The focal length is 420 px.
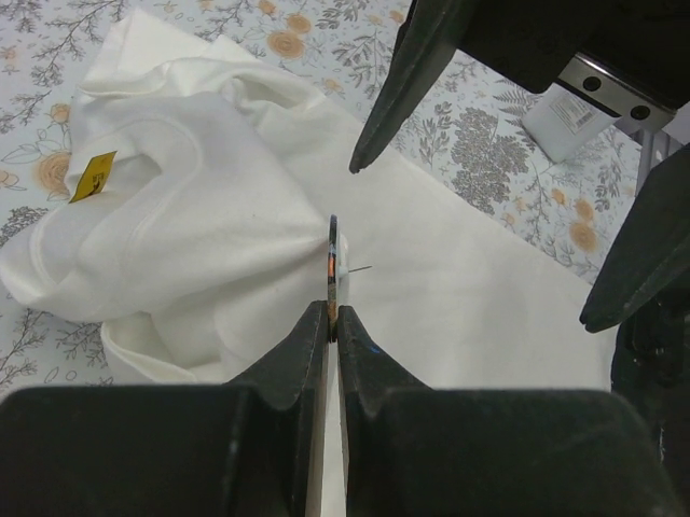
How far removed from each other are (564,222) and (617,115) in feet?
1.221

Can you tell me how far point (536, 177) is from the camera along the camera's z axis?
50.7 centimetres

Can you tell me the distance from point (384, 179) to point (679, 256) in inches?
12.78

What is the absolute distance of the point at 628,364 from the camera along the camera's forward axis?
44.0 centimetres

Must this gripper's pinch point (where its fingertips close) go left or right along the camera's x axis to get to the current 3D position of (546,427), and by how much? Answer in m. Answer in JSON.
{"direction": "right", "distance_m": 0.017}

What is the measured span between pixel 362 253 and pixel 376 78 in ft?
0.747

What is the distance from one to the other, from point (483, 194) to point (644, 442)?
0.465 m

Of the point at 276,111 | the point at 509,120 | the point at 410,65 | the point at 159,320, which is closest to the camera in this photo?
the point at 410,65

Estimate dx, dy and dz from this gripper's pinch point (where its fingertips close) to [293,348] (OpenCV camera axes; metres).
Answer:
(-0.009, 0.002, -0.050)

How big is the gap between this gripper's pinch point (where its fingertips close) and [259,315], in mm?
42

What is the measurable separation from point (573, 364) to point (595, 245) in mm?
167

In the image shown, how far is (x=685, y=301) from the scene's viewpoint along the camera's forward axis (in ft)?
1.527

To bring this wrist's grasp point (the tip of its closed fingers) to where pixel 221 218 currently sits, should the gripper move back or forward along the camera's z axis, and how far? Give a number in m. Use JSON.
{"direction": "forward", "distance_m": 0.027}

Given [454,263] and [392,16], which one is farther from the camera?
[392,16]

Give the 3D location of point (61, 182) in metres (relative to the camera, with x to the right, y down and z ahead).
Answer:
(-0.212, -0.062, 0.324)

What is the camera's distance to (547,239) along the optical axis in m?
0.472

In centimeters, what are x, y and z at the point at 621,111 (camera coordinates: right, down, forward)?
(10.6, -5.6, 15.5)

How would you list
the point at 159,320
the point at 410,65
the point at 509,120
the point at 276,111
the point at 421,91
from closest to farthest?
the point at 410,65
the point at 421,91
the point at 159,320
the point at 276,111
the point at 509,120

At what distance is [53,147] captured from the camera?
1.089 ft

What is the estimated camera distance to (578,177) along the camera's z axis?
0.534m

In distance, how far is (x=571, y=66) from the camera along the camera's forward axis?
6.04 inches

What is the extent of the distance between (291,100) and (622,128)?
526mm

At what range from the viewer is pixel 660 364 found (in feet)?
1.458

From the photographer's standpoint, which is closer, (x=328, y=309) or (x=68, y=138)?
(x=328, y=309)

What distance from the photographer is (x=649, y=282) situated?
0.113 m

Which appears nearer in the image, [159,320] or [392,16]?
[159,320]

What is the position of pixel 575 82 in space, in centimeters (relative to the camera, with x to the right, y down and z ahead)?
(8.9, -6.7, 15.7)
